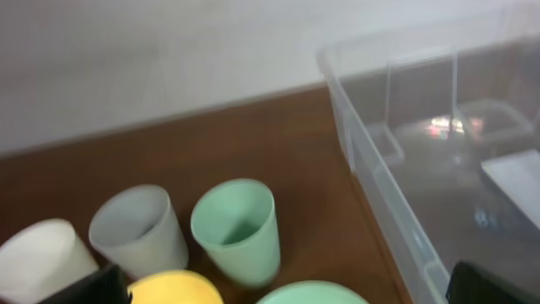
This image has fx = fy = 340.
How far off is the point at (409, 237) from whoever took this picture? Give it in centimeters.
19.6 cm
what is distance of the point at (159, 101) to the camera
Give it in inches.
24.6 in
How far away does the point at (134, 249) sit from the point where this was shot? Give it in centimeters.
29.9 cm
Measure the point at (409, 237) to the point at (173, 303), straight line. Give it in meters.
0.228 m
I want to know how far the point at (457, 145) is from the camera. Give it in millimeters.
420 mm
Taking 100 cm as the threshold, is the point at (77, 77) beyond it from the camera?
no
